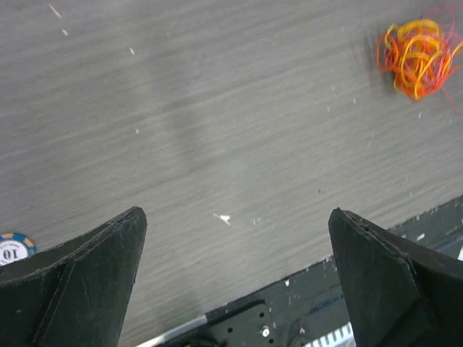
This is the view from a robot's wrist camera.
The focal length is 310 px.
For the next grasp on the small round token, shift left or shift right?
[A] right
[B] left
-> [B] left
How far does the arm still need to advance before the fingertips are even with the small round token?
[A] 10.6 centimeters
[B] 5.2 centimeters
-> [B] 5.2 centimeters
